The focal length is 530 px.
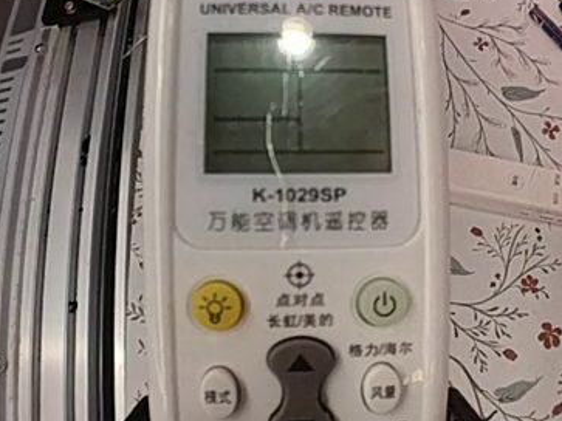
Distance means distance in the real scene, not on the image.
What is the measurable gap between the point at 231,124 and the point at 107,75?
1.228ft

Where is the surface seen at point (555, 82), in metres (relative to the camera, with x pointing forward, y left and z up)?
(0.352, -0.207, 0.092)

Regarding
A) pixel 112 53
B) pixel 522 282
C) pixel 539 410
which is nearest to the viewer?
pixel 539 410

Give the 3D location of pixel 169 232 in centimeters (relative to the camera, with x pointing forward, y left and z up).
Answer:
(7.8, 1.7, -0.4)

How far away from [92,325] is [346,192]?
1.031 feet

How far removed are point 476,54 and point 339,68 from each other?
0.334 meters

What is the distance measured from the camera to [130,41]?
0.422m

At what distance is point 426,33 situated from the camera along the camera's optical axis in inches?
3.21

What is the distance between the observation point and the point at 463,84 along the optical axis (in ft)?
1.192

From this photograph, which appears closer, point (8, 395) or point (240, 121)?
point (240, 121)

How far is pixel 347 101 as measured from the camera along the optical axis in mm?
80

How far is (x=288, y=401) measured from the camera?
0.077 meters

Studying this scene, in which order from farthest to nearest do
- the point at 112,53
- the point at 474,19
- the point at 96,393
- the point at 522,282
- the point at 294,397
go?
the point at 112,53, the point at 474,19, the point at 96,393, the point at 522,282, the point at 294,397

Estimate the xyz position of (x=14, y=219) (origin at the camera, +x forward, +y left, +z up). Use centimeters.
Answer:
(37.9, 20.8, -1.1)

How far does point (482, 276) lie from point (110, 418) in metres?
0.261

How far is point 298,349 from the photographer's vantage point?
0.077 meters

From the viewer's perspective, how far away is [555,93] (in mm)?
350

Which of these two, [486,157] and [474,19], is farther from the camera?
[474,19]

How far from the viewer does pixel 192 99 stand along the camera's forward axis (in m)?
0.079

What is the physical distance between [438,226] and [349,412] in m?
0.032

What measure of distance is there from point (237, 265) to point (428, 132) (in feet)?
0.118

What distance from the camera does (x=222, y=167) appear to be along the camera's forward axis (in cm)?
7.9

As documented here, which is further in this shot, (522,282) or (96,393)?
(96,393)
